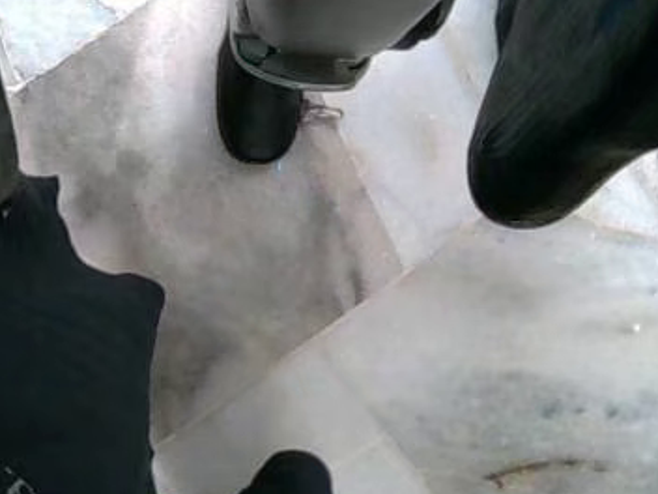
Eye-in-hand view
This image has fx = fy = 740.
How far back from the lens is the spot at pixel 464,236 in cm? 64.3cm
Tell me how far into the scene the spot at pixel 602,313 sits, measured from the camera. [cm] 66.3cm
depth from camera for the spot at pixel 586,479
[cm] 65.8cm
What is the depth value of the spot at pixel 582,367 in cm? 65.9cm
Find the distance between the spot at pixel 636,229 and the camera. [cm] 66.9cm
